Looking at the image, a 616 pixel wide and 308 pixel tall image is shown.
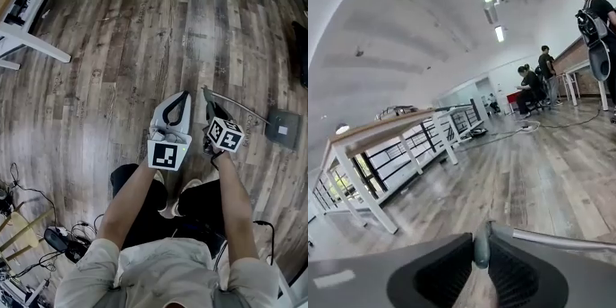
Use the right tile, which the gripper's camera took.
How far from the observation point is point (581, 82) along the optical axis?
756.1 centimetres

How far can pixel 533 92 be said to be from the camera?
773.3cm

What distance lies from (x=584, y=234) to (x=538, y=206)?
2.120ft

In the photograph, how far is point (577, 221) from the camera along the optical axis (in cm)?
94.9

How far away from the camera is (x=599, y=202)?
38.02 inches

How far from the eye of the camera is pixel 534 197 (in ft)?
5.24

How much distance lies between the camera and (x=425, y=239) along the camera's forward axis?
5.760 feet

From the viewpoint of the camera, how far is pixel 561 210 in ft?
3.90

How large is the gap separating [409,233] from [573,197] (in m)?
2.55

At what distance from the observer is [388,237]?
217.3 cm

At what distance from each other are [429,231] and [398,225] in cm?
96.8

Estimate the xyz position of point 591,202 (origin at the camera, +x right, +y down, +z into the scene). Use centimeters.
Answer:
(142.2, 51.3, 103.6)

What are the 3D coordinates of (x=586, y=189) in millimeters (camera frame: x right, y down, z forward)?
(1539, 411, 1239)

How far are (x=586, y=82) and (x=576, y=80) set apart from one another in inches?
52.78

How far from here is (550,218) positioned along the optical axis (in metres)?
1.18

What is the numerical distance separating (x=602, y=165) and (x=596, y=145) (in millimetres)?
846

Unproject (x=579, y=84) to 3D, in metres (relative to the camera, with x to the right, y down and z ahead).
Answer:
(9.071, -5.865, 7.914)

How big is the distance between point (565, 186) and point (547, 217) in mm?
589
